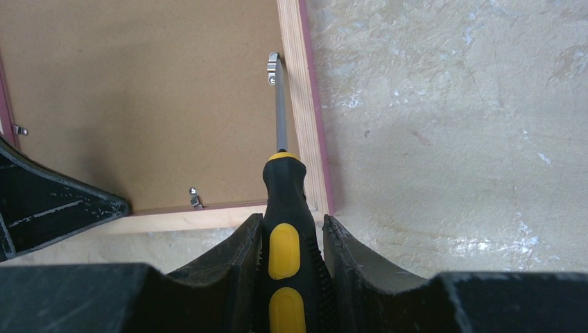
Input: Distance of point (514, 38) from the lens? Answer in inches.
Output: 7.1 inches.
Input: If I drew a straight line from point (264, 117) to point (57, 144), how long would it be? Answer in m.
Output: 0.227 meters.
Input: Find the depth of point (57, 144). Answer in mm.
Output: 300 millimeters.
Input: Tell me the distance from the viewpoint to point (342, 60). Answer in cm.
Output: 21.3 centimeters.
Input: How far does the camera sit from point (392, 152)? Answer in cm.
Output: 20.9 centimeters.
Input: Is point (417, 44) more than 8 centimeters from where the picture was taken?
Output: Yes.
